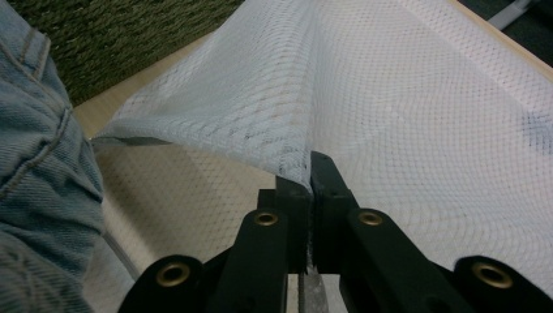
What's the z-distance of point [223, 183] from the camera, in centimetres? Roughly 23.1 cm.
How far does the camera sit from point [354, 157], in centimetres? About 23.5 cm from the camera.
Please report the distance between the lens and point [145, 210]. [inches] I'd say 8.6 in.
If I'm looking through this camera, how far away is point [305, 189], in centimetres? The depth is 8.5 cm.
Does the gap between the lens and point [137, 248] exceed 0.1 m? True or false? True
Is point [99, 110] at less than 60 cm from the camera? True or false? True
